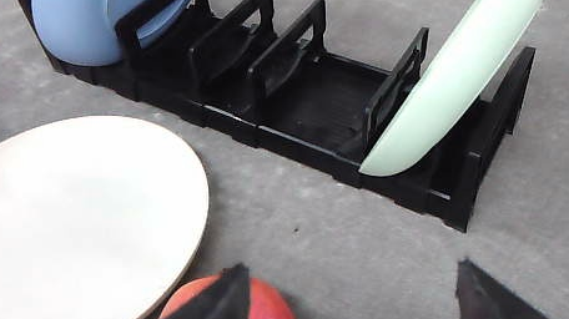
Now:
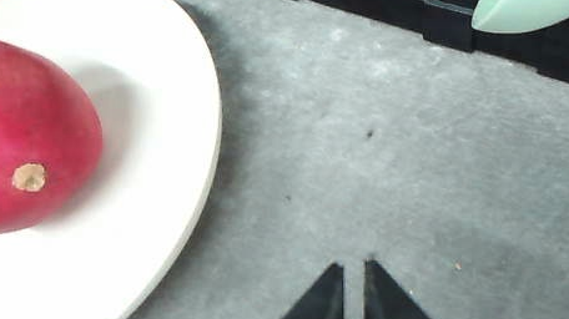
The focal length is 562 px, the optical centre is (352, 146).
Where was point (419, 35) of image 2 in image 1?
[330, 176]
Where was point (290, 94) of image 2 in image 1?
[247, 203]
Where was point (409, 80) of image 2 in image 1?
[322, 201]
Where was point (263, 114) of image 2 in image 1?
[230, 213]
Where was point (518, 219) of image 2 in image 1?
[377, 281]
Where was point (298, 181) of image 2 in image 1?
[249, 254]
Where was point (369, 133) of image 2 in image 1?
[296, 229]
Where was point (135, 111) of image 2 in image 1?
[140, 206]
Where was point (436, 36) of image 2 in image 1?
[339, 177]
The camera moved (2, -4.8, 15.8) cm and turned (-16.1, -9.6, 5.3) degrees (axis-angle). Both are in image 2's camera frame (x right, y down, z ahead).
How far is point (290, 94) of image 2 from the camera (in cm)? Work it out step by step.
Same point in image 1: (247, 203)
Lens distortion: small
With the camera's turn undone = (247, 203) rotated by (16.1, 9.6, -5.3) degrees = (341, 49)
Parallax in x = 341 − 290 = 51 px
Pixels from centre = 341 − 352 = -11 px
Depth = (focal length × move right − pixels from centre × move ahead) / parallax = (562 × 2 − (-11) × 15.8) / 51 = (1124 − (-173.8)) / 51 = 1297.8 / 51 = 25.4 cm
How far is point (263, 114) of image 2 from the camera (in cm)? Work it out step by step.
Same point in image 1: (230, 213)
Lens distortion: small
With the camera's turn undone = (230, 213) rotated by (16.1, 9.6, -5.3) degrees = (325, 61)
Parallax in x = 325 − 263 = 62 px
Pixels from centre = 325 − 352 = -27 px
Depth = (focal length × move right − pixels from centre × move ahead) / parallax = (562 × 2 − (-27) × 15.8) / 62 = (1124 − (-426.6)) / 62 = 1550.6 / 62 = 25.0 cm
